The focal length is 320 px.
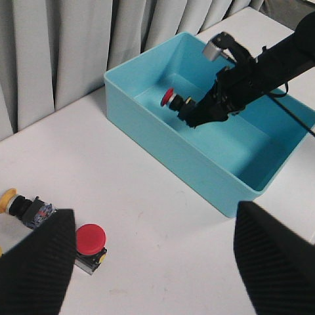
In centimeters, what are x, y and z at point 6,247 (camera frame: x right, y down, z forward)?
(-20.1, 12.0, 44.3)

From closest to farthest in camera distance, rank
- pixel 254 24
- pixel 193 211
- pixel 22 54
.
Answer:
pixel 22 54, pixel 193 211, pixel 254 24

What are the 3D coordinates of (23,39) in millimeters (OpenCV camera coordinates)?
(-170, -149, 408)

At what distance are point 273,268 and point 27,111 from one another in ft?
1.70

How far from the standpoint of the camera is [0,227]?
455 mm

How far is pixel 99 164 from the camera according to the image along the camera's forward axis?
1.786 ft

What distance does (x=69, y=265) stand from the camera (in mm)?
104

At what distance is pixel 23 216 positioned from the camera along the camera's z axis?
44.1cm

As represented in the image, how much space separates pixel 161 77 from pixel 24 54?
0.31 metres

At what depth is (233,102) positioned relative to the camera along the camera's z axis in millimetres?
482

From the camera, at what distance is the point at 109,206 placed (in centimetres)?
50.4

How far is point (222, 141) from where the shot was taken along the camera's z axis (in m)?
0.62

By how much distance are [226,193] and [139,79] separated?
10.96 inches

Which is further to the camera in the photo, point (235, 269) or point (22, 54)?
point (235, 269)

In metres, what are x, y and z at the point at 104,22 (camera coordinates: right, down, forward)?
(-0.084, -0.214, 0.506)

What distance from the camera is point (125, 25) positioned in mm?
558

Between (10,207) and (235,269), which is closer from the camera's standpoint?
(10,207)

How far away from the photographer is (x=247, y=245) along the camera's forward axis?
0.341ft

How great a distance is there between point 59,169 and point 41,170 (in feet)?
0.09

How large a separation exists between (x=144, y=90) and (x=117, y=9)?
6.61 inches

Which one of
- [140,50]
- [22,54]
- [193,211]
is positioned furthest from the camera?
[140,50]

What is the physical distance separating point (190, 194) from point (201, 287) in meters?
0.14
